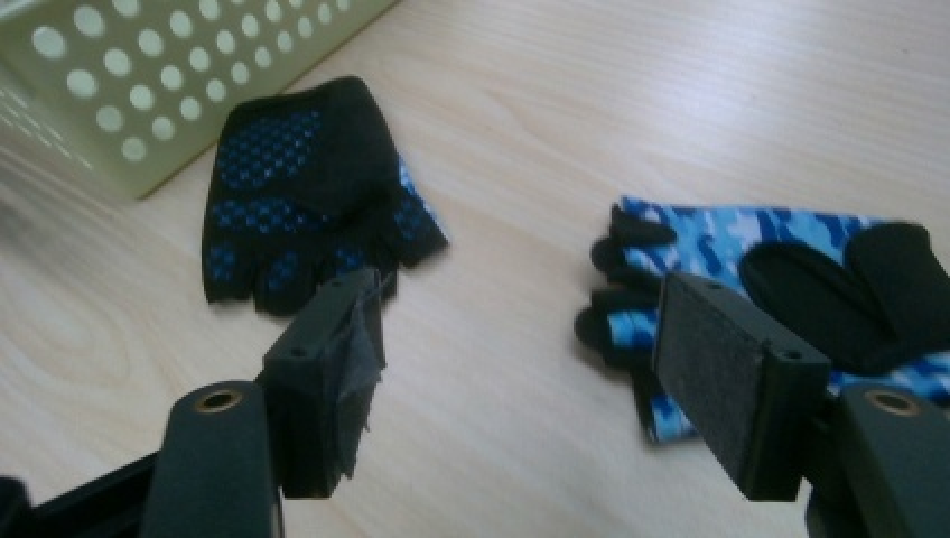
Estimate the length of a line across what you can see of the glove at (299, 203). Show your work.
Physical size ~ 8.2 cm
Edges: (205, 227), (409, 176)
Apparent size = sqrt((409 - 205)**2 + (227 - 176)**2) = 210 px
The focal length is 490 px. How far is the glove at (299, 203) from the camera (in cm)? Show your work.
Depth = focal length * physical size / apparent size = 490 * 8.2 / 210 = 19.1 cm
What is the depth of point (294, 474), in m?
0.069
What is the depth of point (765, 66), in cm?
24.4
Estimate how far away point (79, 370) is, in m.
0.169
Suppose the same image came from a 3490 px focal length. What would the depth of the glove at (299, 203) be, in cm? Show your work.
Depth = focal length * physical size / apparent size = 3490 * 8.2 / 210 = 136.3 cm
